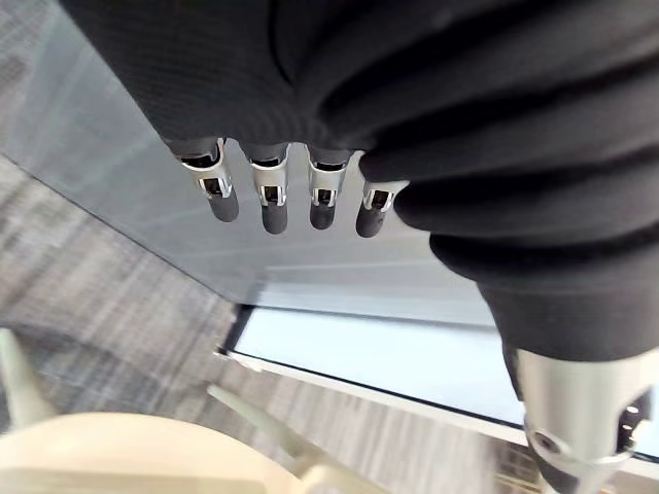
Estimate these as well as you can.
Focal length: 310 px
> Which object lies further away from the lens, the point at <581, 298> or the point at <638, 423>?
point at <638, 423>
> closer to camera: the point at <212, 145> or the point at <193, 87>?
point at <193, 87>
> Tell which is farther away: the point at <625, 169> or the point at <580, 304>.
point at <580, 304>
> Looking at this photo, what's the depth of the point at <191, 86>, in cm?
6.8
